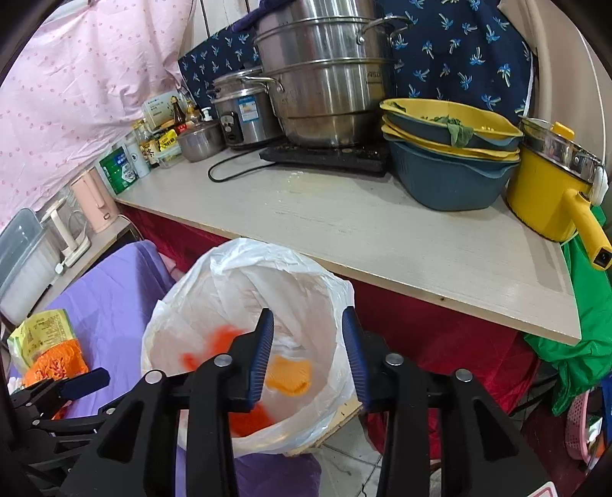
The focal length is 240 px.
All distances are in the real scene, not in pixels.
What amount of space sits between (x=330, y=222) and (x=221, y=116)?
0.54 metres

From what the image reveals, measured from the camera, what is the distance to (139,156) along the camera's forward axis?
766 mm

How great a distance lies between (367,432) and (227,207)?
86.6 centimetres

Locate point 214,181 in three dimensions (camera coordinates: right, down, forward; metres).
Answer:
(-0.226, -0.183, 0.523)

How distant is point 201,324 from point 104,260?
0.40 meters

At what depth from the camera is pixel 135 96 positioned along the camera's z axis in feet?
2.33

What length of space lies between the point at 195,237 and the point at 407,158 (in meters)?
0.59

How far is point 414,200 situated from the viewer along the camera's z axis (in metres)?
0.34

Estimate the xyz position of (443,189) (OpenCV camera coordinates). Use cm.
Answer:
(18.4, -9.2, 27.5)

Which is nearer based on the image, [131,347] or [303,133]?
[131,347]

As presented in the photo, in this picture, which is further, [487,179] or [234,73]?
[234,73]

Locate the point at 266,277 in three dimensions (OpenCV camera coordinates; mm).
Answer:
(-56, 28, 317)

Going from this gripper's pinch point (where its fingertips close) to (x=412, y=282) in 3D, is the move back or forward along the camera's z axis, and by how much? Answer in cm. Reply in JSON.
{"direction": "forward", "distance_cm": 10.2}

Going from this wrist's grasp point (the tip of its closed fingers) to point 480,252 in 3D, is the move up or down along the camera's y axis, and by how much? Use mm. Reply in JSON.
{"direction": "up", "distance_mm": 43}

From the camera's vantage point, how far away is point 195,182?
55.5 centimetres

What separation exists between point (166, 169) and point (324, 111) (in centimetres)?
72.2

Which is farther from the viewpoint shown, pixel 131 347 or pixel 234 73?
pixel 234 73

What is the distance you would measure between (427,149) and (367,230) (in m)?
0.13

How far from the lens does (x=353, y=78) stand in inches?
12.43

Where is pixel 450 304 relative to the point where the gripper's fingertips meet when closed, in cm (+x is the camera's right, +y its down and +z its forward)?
(14.7, 1.3, 8.2)

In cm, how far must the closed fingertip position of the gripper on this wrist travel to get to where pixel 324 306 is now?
14.7

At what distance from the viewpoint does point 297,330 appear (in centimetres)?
37.4

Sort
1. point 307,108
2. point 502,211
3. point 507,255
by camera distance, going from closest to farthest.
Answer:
point 507,255
point 502,211
point 307,108

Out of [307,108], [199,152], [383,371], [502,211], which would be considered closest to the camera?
[383,371]

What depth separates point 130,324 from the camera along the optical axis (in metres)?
0.29

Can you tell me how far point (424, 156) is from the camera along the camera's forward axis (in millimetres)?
248

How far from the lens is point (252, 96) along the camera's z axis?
1.763 ft
